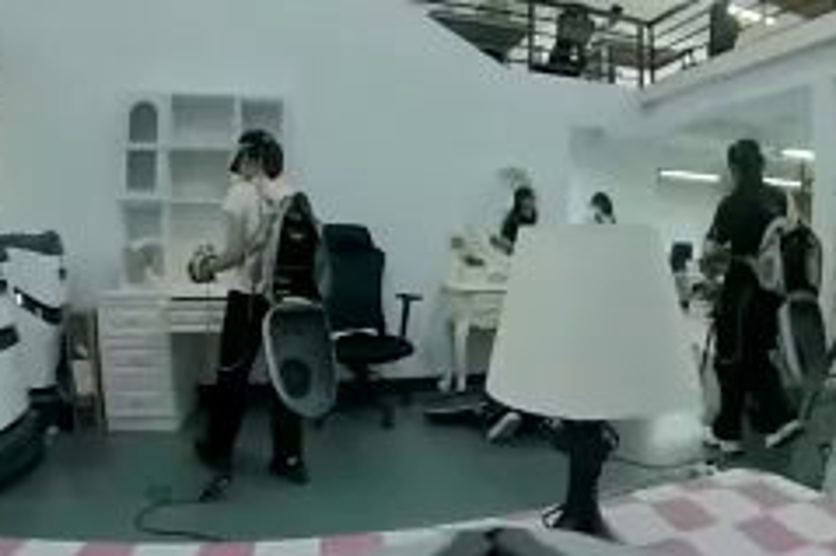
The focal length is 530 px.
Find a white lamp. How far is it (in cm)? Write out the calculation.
Pixel: (589, 351)
Opposite edges: (498, 397), (688, 350)
Size in pixels = √((688 - 498)² + (397 - 350)²) = 196 px
Actual size ≈ 18.2 cm
Depth = focal length × actual size / size in pixels = 530 × 18.2 / 196 = 49.2 cm
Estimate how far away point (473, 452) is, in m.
2.60
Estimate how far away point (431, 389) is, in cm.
352.6
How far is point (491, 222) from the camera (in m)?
3.70
